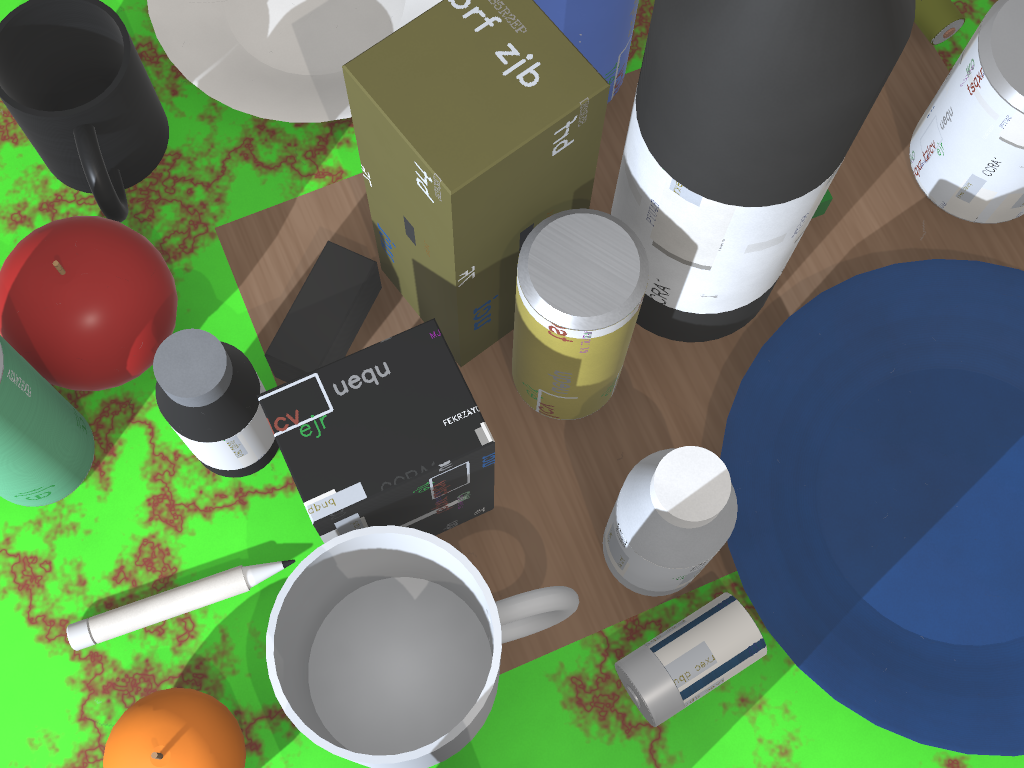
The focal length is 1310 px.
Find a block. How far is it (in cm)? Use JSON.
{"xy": [325, 313], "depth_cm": 62.3}
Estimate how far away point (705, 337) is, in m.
0.65
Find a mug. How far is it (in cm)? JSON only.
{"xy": [395, 645], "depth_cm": 60.5}
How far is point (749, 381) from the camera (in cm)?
62.7
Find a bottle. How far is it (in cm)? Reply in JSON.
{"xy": [669, 520], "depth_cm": 51.3}
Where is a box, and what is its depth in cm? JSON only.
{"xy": [386, 438], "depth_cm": 51.5}
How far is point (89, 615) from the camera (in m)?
0.61
